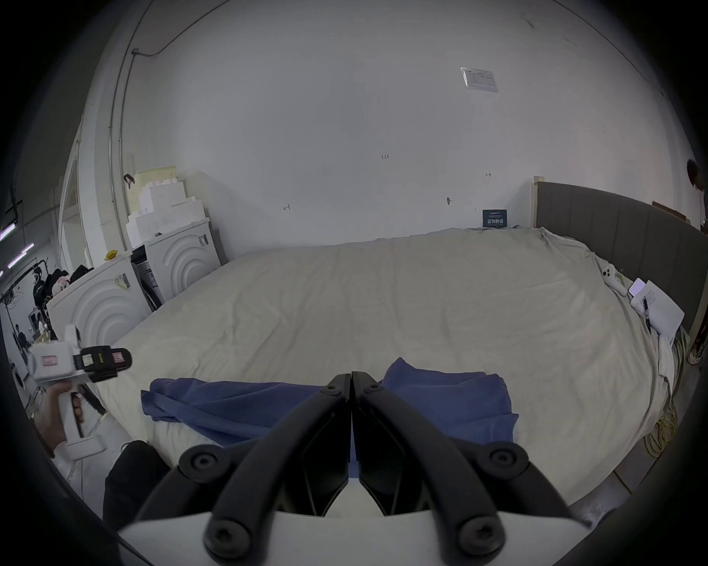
**Question:** Not the pixel distance, the real one: how far is the spot at x=346, y=169 from the spot at x=324, y=243 (inches)?
**Answer:** 18.7

**Question:** Not the pixel distance, the real one: how far is the spot at x=214, y=185 from the spot at x=486, y=381 (inches)?
**Answer:** 69.9

**Question:** Not the pixel distance, the real one: how far is the spot at x=404, y=417 from the spot at x=230, y=271 (inches)?
**Answer:** 45.9

**Question:** What distance separates the spot at x=232, y=151 from the camera (inches)?
**Answer:** 42.9

**Question:** What's the depth of the spot at x=230, y=271 in this frame (inches)?
**Answer:** 39.5

**Question:** How do the spot at x=346, y=169 and the spot at x=486, y=381 compare, which is closer to the camera?
**Answer:** spot at x=486, y=381

**Question:** How far from the camera would you say the spot at x=404, y=417 is (inches)?
**Answer:** 2.5

**Question:** How far away from the viewer does the spot at x=324, y=243 sit (inches)?
**Answer:** 51.4

